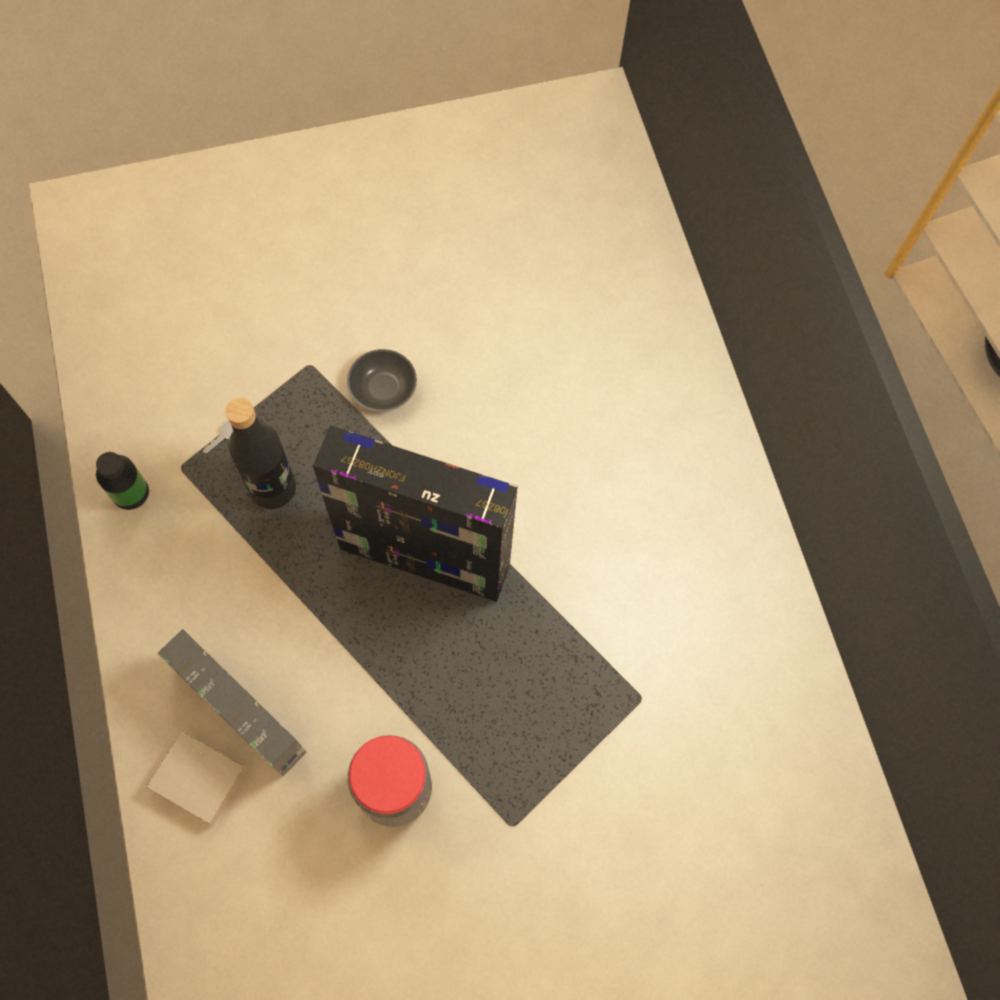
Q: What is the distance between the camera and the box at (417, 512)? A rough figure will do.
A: About 1.2 m.
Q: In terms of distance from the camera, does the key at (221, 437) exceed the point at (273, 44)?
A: Nope.
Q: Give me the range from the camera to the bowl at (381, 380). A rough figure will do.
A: About 1.6 m.
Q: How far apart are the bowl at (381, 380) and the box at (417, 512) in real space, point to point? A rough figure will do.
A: About 0.4 m.
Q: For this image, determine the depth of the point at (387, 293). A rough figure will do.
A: About 1.6 m.
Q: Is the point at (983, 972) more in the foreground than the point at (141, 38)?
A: Yep.
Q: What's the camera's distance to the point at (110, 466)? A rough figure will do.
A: About 1.4 m.
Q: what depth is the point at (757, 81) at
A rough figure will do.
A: About 1.3 m.
